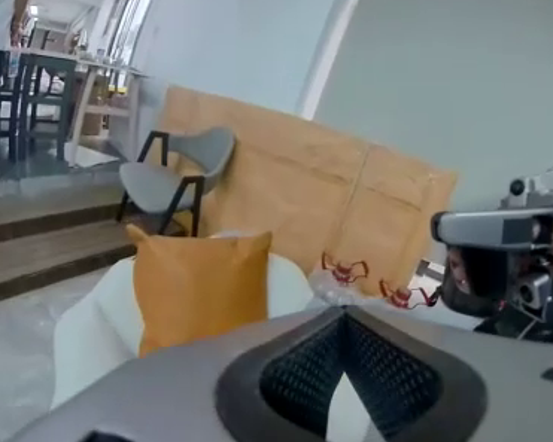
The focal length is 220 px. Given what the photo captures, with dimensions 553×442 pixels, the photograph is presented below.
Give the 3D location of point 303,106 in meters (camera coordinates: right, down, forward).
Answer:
(0.124, -0.624, 1.123)

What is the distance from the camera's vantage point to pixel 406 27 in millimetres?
807

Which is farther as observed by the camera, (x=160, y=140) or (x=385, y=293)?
(x=160, y=140)

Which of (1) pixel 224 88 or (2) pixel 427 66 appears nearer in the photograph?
(2) pixel 427 66

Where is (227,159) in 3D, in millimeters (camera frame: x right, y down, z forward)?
(-281, -333, 1247)

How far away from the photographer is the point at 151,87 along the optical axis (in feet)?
6.189

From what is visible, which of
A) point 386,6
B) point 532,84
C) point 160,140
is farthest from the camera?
point 160,140

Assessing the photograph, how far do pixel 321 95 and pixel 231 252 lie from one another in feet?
3.464

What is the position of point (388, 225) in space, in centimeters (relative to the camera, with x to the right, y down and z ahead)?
(49.9, 3.0, 92.9)

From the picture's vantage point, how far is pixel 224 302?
0.548 m

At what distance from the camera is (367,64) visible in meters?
0.983

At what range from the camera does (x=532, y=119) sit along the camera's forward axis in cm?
56.6

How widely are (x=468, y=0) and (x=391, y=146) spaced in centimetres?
100.0

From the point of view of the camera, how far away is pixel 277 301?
0.725 m

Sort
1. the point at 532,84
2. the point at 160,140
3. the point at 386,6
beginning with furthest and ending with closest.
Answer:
the point at 160,140
the point at 386,6
the point at 532,84

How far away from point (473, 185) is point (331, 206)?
2.464 ft

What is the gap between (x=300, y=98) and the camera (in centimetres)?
108.9

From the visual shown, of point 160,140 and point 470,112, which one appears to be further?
point 160,140

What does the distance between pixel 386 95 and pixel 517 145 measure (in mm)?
754

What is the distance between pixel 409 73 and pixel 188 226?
68.05 inches

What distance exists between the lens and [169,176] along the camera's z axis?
1328mm

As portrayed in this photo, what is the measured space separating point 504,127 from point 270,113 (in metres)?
1.248

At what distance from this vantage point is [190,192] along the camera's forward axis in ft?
3.891
